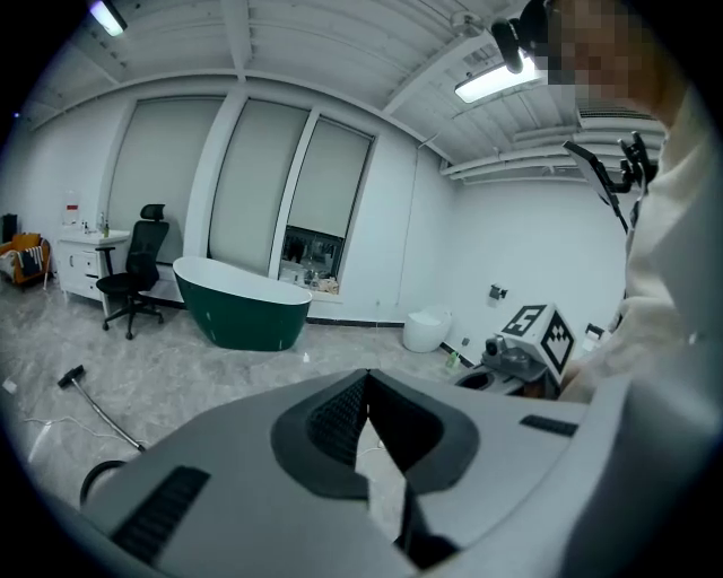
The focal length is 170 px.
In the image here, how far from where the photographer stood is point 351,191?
6.555ft

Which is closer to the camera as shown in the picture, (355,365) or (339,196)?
(355,365)

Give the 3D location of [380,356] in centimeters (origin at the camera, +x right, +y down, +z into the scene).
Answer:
(17.2, 75.1, 183.1)

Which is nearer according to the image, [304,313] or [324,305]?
[304,313]

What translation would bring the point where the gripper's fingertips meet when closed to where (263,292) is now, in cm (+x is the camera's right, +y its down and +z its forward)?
(-106.4, -1.3, 152.7)

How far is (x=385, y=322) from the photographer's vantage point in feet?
8.438

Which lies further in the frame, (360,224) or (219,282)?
(360,224)

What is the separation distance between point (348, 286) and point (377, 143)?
188.5 cm

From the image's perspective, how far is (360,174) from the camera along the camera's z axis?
1.966 m

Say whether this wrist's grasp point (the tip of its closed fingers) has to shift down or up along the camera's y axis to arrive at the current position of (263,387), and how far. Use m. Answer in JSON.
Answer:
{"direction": "down", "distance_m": 0.656}

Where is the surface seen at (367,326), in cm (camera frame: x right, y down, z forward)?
(4.3, 55.5, 246.7)

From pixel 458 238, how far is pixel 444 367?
1.829 meters

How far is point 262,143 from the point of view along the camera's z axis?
1.405 metres

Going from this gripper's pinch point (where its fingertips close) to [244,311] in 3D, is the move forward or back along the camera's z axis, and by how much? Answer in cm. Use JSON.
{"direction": "forward", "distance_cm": 103.4}

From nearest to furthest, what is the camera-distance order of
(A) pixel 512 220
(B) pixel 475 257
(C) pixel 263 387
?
(C) pixel 263 387, (A) pixel 512 220, (B) pixel 475 257

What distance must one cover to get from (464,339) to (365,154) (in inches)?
106.21

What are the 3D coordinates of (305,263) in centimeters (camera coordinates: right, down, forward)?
(-76.3, -33.0, 212.4)

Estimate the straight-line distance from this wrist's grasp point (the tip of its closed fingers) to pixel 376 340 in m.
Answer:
2.142

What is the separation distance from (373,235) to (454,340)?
1.795 metres

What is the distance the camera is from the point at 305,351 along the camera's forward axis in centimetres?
157.4

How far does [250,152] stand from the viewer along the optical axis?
1393 millimetres

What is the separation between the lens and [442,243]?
8.299ft

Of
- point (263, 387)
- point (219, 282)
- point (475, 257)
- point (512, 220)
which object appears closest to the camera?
point (263, 387)

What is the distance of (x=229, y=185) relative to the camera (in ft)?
4.720

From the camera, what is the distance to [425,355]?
2.069 m

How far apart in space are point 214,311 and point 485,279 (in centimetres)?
283.2

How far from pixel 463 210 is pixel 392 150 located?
4.480 feet
